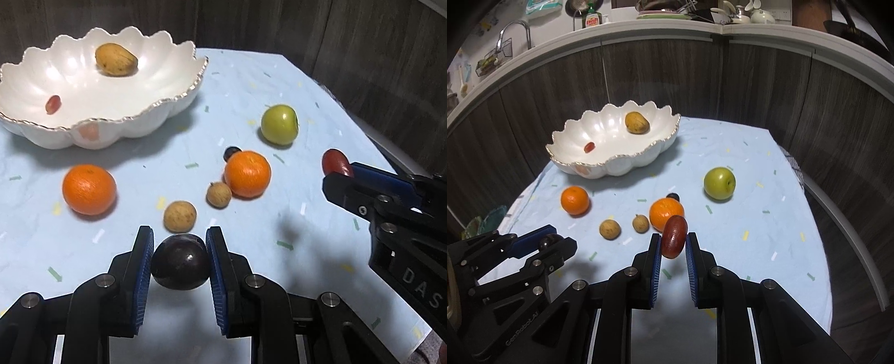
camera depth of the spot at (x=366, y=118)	0.490 m
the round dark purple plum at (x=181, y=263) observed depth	0.099 m
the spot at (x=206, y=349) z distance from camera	0.146 m
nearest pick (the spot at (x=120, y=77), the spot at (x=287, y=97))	the spot at (x=120, y=77)
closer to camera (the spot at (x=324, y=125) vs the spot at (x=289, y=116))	the spot at (x=289, y=116)
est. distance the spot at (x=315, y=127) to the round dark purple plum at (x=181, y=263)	0.311 m
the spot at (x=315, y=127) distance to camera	0.346 m
